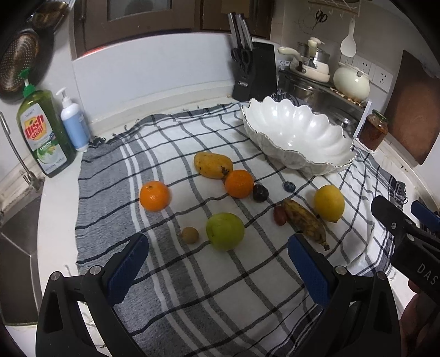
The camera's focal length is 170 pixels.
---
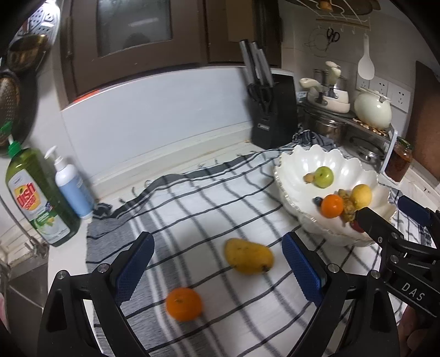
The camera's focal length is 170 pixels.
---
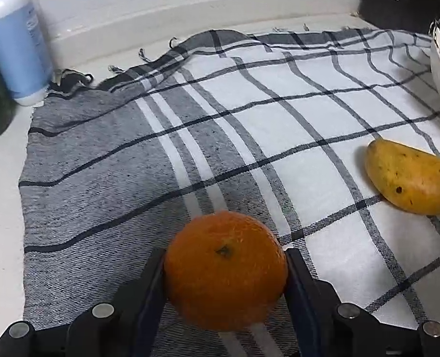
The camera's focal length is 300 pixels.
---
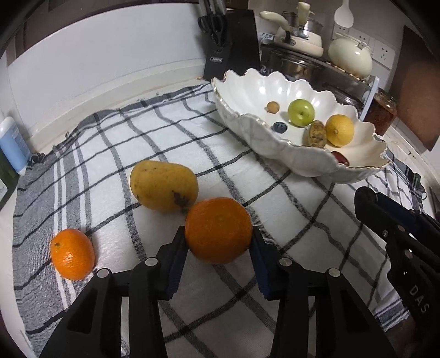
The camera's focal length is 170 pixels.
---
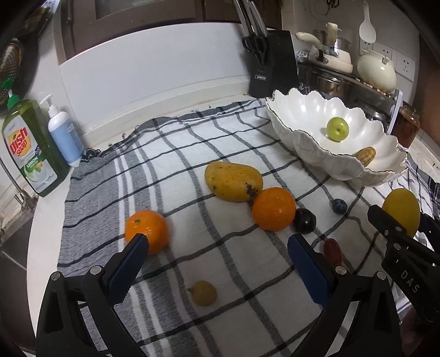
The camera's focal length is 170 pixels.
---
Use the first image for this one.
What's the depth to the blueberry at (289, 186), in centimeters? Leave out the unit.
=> 27.9
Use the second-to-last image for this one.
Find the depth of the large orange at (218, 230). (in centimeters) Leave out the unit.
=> 9.5
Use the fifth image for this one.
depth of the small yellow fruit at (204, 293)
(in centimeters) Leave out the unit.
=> 11.8
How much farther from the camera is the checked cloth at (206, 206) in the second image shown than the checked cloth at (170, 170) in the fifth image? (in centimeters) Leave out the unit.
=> 8.4
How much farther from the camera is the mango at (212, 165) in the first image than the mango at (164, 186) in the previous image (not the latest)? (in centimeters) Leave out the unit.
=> 14.2
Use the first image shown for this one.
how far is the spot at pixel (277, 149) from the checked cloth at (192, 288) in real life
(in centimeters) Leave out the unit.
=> 24.8
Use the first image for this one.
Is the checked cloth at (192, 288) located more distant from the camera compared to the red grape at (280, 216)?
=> No.
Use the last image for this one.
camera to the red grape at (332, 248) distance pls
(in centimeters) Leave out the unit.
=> 13.2
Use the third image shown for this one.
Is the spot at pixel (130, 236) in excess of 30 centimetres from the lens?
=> No.
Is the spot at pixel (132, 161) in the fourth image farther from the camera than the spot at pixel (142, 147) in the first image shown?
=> No.
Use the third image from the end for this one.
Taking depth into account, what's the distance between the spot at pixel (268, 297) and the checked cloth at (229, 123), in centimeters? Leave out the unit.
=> 16.8
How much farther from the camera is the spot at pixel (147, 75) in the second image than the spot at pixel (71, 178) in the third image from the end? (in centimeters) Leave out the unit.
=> 12.1
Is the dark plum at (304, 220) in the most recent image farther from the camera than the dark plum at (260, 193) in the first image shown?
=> No.
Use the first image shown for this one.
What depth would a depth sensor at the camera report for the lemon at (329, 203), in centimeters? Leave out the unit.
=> 22.0
